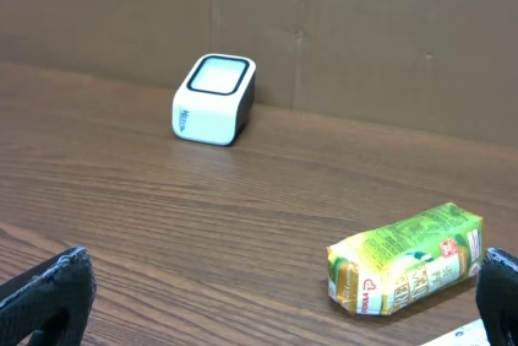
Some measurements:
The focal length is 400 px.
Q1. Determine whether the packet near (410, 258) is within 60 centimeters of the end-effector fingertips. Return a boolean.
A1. true

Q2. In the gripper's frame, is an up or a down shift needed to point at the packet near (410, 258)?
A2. down

